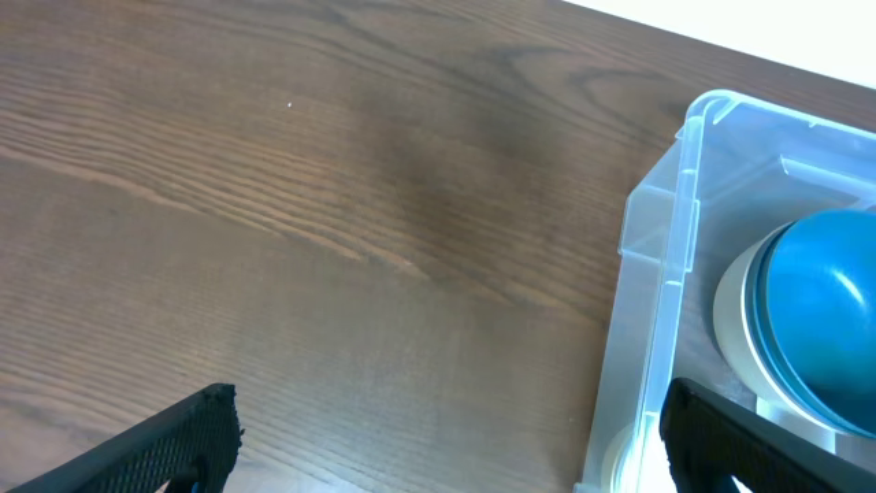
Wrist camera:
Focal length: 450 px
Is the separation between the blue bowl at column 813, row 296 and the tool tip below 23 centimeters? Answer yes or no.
No.
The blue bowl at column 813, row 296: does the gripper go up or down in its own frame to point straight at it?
Down.
